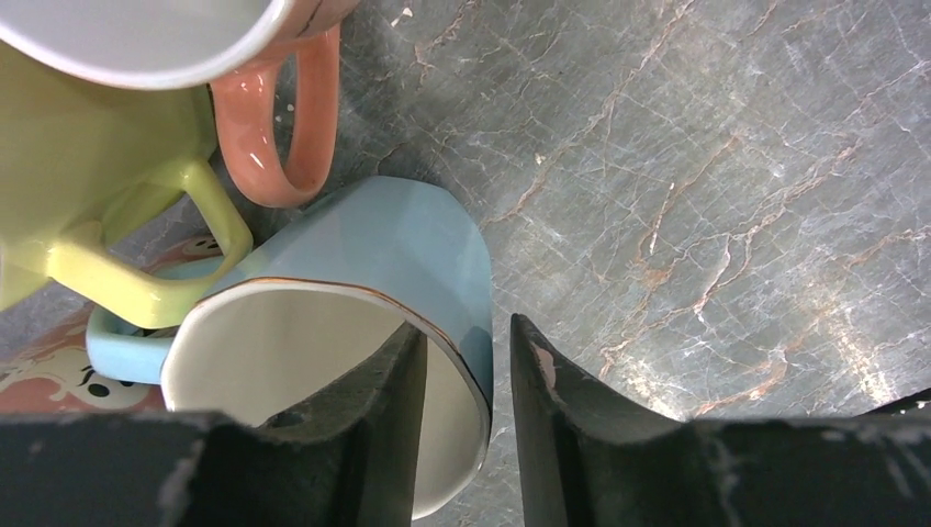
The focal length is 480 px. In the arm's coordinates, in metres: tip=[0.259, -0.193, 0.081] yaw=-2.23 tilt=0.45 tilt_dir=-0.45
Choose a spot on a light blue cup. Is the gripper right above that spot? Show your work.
Light blue cup: at (377, 264)
Spot straight below the gripper: (466, 324)
Error right in the image ≈ -0.018 m
Error up in the image ≈ 0.033 m
Image right, in the arm's axes = (cos(yaw), sin(yaw)) = (cos(-2.23), sin(-2.23)) = (-0.612, -0.790)
Image up, in the arm's axes = (-sin(yaw), cos(yaw)) = (0.790, -0.612)
Move = error right × image right + error up × image up = -0.018 × (-0.612, -0.790) + 0.033 × (0.790, -0.612) = (0.037, -0.006) m
Goal = tip + move = (0.259, -0.193) + (0.037, -0.006) = (0.296, -0.199) m
Length of the move = √(0.037² + (-0.006)²) = 0.037 m
Lined up (within 0.02 m)? 0.037 ≥ 0.02, so no
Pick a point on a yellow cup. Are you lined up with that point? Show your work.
Yellow cup: at (104, 147)
Spot straight below the gripper: (466, 324)
Error right in the image ≈ -0.094 m
Error up in the image ≈ 0.056 m
Image right, in the arm's axes = (cos(yaw), sin(yaw)) = (cos(-2.23), sin(-2.23)) = (-0.612, -0.790)
Image up, in the arm's axes = (-sin(yaw), cos(yaw)) = (0.790, -0.612)
Move = error right × image right + error up × image up = -0.094 × (-0.612, -0.790) + 0.056 × (0.790, -0.612) = (0.102, 0.040) m
Goal = tip + move = (0.259, -0.193) + (0.102, 0.040) = (0.361, -0.153) m
Length of the move = √(0.102² + 0.040²) = 0.110 m
Lined up (within 0.02 m)? 0.110 ≥ 0.02, so no
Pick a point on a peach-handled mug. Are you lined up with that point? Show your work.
Peach-handled mug: at (141, 44)
Spot straight below the gripper: (466, 324)
Error right in the image ≈ -0.060 m
Error up in the image ≈ 0.080 m
Image right, in the arm's axes = (cos(yaw), sin(yaw)) = (cos(-2.23), sin(-2.23)) = (-0.612, -0.790)
Image up, in the arm's axes = (-sin(yaw), cos(yaw)) = (0.790, -0.612)
Move = error right × image right + error up × image up = -0.060 × (-0.612, -0.790) + 0.080 × (0.790, -0.612) = (0.100, -0.002) m
Goal = tip + move = (0.259, -0.193) + (0.100, -0.002) = (0.359, -0.195) m
Length of the move = √(0.100² + (-0.002)²) = 0.100 m
Lined up (within 0.02 m)? 0.100 ≥ 0.02, so no
